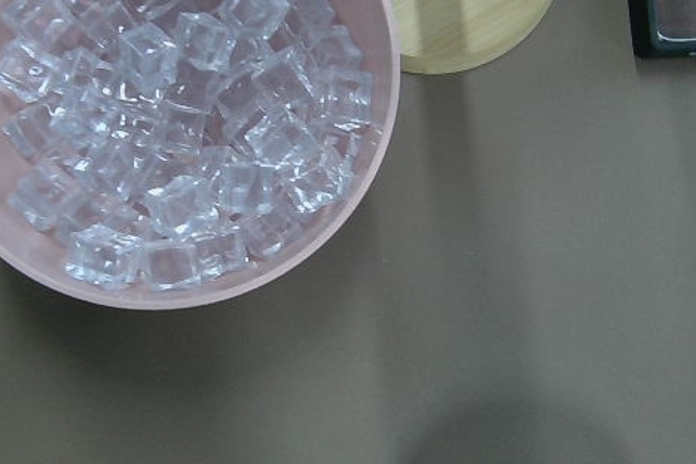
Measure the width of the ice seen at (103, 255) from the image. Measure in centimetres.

3.1

